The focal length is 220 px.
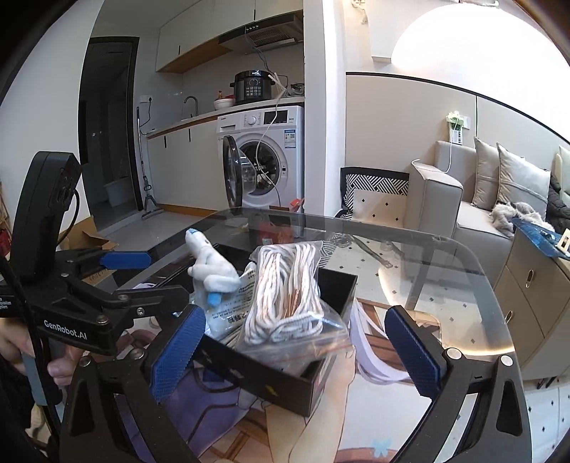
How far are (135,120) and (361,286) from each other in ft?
8.173

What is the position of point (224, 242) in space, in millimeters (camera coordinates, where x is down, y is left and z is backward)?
(-8, 154, -462)

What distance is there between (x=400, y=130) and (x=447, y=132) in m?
0.376

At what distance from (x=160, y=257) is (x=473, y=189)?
1.715 m

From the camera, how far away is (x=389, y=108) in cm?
125.5

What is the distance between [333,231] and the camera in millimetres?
521

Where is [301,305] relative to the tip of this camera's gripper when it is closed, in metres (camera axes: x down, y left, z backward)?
(0.003, -0.003, -0.016)

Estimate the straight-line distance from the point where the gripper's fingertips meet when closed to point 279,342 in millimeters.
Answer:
30

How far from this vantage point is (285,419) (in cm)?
14.1

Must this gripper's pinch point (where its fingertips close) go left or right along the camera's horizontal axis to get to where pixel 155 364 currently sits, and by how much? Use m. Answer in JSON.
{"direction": "left", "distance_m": 0.050}

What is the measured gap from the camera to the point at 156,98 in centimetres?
159.9

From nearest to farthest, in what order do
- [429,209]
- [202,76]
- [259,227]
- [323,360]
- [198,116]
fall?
[323,360]
[259,227]
[429,209]
[198,116]
[202,76]

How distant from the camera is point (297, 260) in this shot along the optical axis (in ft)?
0.589

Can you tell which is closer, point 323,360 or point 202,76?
point 323,360

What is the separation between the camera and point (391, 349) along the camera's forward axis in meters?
0.199

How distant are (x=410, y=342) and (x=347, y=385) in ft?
0.418

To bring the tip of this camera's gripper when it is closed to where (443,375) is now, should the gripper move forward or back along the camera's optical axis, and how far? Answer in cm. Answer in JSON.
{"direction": "back", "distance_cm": 7.6}

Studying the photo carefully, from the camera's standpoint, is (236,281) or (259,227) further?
(259,227)

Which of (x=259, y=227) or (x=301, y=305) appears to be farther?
(x=259, y=227)

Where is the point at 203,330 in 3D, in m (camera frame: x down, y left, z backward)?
(0.043, 0.047, -0.100)

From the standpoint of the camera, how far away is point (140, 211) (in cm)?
192.1

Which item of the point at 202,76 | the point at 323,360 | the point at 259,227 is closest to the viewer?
the point at 323,360

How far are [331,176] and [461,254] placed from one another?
104.1 cm

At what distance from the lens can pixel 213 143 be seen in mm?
1428

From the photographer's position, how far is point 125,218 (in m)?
1.782

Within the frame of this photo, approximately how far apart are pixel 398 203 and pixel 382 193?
0.154 m

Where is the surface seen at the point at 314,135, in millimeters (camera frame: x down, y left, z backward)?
(-613, -105, -1101)
